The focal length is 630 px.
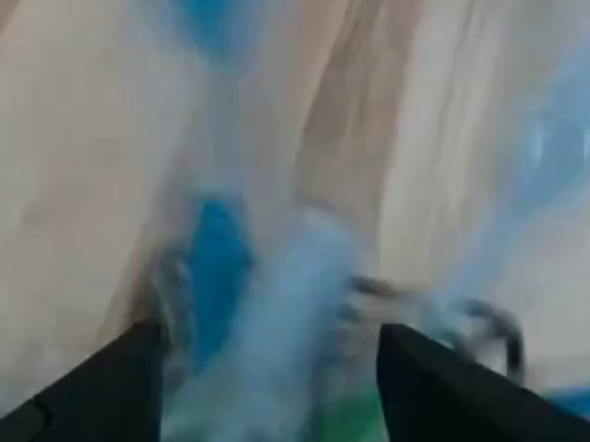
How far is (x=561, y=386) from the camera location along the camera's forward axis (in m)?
0.234

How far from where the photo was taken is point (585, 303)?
9.73 inches

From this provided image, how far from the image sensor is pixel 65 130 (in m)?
0.238

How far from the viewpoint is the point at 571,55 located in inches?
11.36

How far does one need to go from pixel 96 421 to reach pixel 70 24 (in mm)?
227

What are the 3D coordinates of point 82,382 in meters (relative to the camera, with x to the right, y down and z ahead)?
(-0.027, 0.021, 0.077)

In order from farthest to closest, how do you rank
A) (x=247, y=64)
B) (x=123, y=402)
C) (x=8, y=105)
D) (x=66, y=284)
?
(x=247, y=64), (x=8, y=105), (x=66, y=284), (x=123, y=402)

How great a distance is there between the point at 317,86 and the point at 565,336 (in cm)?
13.4

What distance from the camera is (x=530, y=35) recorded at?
0.949ft

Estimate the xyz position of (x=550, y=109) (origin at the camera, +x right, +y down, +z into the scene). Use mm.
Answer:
(104, -46, 277)

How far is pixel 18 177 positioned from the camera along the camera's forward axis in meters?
0.227

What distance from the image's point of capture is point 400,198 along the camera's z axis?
25.1cm

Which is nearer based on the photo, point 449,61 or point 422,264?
point 422,264

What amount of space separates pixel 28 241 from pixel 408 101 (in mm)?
161

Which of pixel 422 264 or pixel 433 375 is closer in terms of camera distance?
pixel 433 375

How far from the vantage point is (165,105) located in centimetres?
24.9

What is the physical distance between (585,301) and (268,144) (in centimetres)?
13.2
